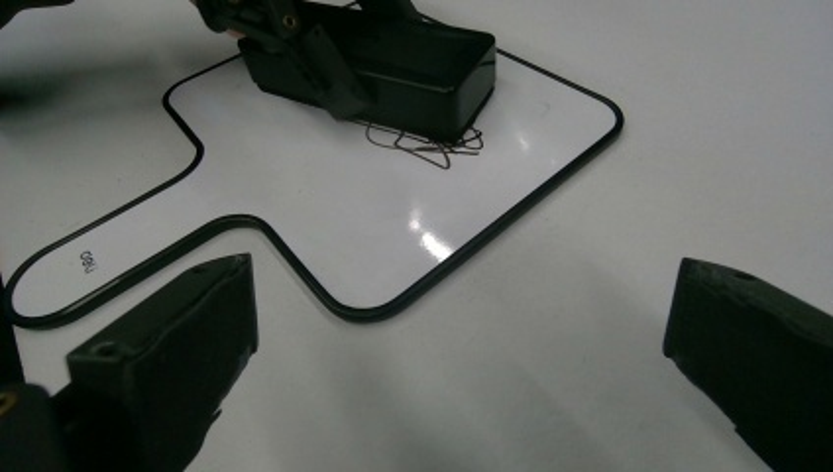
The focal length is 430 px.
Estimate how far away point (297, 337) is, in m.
0.15
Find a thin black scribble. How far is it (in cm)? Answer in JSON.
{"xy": [435, 152], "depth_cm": 19.1}
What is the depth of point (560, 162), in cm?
18.0
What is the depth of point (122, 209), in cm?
19.0
